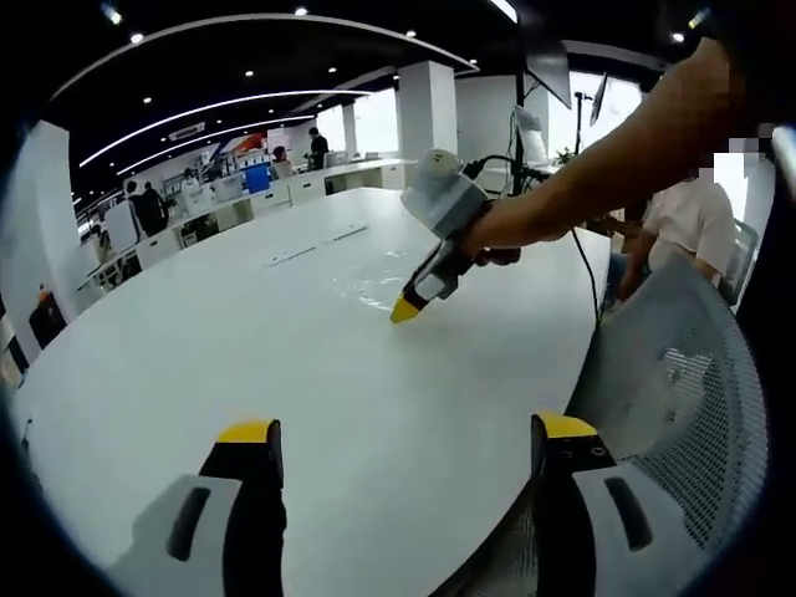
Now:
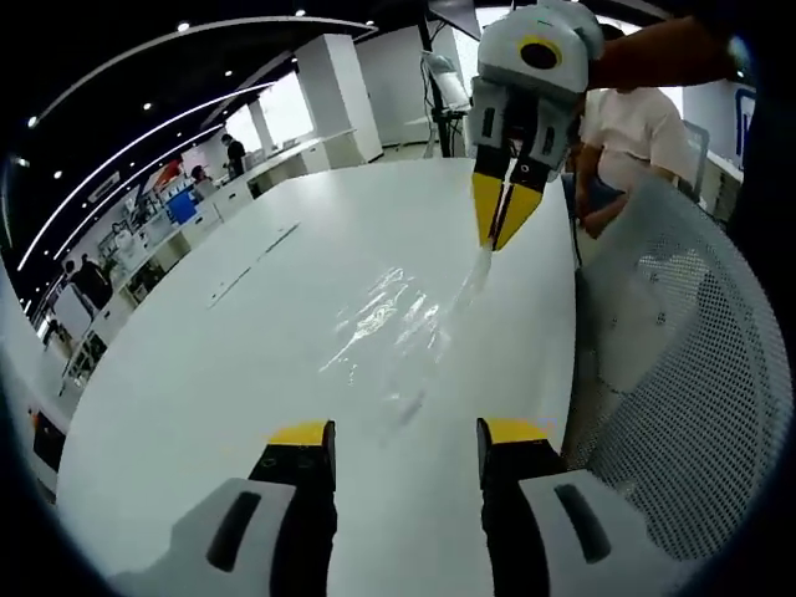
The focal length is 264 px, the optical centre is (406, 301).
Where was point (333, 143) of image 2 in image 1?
[414, 168]
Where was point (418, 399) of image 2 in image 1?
[429, 385]
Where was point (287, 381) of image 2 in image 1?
[321, 341]
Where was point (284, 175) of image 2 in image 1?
[360, 183]
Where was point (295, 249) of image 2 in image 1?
[358, 246]
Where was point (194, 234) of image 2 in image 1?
[260, 207]
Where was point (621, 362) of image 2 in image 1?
[611, 404]
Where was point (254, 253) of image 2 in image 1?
[319, 238]
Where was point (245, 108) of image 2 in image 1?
[339, 109]
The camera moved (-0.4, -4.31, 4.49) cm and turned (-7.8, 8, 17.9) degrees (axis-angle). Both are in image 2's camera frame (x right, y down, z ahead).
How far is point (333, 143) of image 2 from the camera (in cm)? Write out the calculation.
Same point in image 1: (414, 168)
Lens distortion: too large to triangulate
Depth by eye: about 322.3 cm
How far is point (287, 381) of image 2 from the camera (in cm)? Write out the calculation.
Same point in image 1: (321, 341)
Lens distortion: too large to triangulate
Depth by eye: about 26.3 cm
